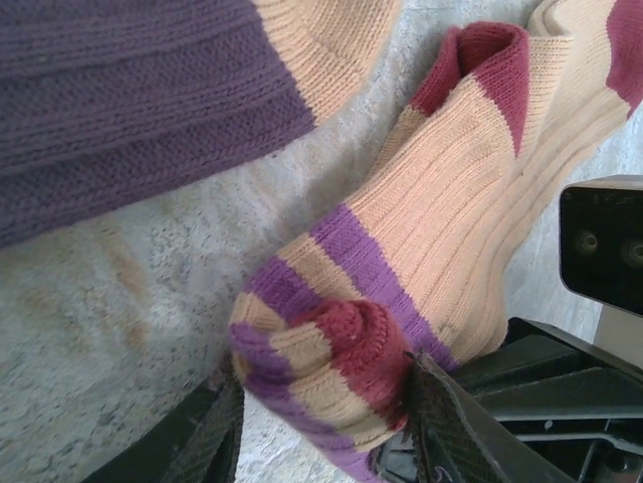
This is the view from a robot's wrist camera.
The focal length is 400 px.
(1) Tell me how far into the scene pixel (72, 202) sits, measured from the camera.
A) 6.1cm
B) 10.5cm
C) 2.1cm
D) 3.6cm
Solution: A
(2) What's the range from the camera to pixel (134, 27)?
A) 6.3cm
B) 12.8cm
Solution: A
(3) Along the viewing direction, how far away is pixel (612, 173)?
A) 50.2cm
B) 13.6cm
C) 7.1cm
D) 26.2cm
Solution: D
(4) which of pixel (125, 441) and pixel (20, 216) does the camera see from farther away
A) pixel (20, 216)
B) pixel (125, 441)
Solution: B
(5) If I drew a straight line from pixel (72, 202) to pixel (78, 177), how long would it be, in centimeters?
Solution: 0.4cm
